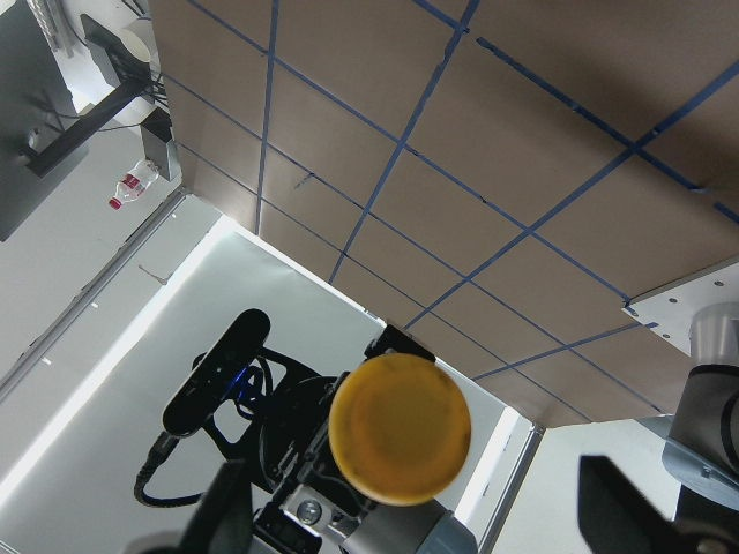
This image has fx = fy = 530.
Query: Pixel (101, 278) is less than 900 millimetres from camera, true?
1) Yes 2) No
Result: 2) No
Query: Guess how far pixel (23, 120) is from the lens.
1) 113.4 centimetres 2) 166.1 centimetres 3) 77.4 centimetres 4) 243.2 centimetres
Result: 1) 113.4 centimetres
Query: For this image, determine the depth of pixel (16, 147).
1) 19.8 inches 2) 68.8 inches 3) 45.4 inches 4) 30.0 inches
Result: 3) 45.4 inches
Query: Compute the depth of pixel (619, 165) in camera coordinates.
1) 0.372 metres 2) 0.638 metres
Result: 2) 0.638 metres
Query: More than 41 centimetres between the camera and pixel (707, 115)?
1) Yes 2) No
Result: 1) Yes
